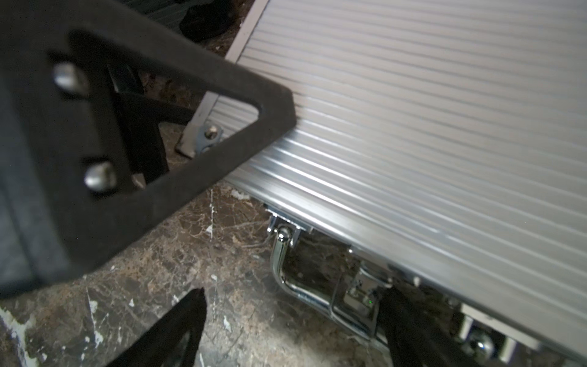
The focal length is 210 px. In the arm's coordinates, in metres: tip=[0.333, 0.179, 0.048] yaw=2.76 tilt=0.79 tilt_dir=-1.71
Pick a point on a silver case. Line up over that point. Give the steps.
Silver case: at (413, 111)
Where the gripper would land: (305, 287)
Offset right in the image ≈ 0.054 m
Offset up in the image ≈ 0.070 m
Image right, in the arm's axes = (cos(yaw), sin(yaw)) = (cos(2.76), sin(2.76)) = (-0.928, 0.372)
Image up, in the arm's axes = (-sin(yaw), cos(yaw)) = (-0.372, -0.928)
Move = offset right · image right + offset up · image up = 0.054 · (-0.928, 0.372) + 0.070 · (-0.372, -0.928) = (-0.076, -0.045) m
Goal = tip + move = (0.333, 0.179) + (-0.076, -0.045) = (0.257, 0.134) m
Distance to move = √((-0.076)² + (-0.045)²) = 0.088 m
Lined up before moving (within 0.02 m)? 0.088 ≥ 0.02, so no
